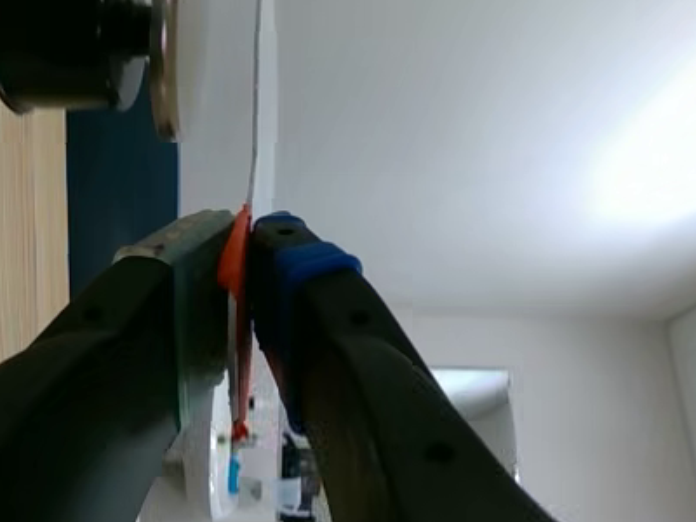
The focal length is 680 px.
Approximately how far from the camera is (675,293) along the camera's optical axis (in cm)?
267.3

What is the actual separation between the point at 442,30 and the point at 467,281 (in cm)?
132.3

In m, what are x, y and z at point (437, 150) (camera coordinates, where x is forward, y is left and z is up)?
(1.822, -0.237, 0.297)

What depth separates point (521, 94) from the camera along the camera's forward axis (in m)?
1.610

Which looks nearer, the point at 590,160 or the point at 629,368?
the point at 590,160

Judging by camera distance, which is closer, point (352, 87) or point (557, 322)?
point (352, 87)

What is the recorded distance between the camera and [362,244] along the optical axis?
7.689 feet

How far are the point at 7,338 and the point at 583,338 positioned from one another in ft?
9.104

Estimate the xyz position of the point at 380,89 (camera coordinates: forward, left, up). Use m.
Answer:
(1.588, -0.075, 0.404)

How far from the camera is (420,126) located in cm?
172.3

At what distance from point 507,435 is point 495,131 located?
1.509 metres

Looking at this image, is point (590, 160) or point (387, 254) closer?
point (590, 160)

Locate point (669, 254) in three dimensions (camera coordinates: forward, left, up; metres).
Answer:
(2.368, -1.091, 0.024)

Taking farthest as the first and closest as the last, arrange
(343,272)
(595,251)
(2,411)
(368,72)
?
(595,251), (368,72), (343,272), (2,411)

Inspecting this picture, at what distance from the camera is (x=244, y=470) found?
266.4 cm

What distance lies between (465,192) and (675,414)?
149.0 centimetres

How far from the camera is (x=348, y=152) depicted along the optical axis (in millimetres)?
1836

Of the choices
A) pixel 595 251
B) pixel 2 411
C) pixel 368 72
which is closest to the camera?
pixel 2 411

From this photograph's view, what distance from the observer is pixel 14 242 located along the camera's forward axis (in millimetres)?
431

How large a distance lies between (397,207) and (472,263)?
0.484 m

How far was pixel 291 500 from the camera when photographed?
2719 millimetres

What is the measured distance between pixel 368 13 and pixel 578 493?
208.6 centimetres

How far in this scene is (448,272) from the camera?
8.278 feet
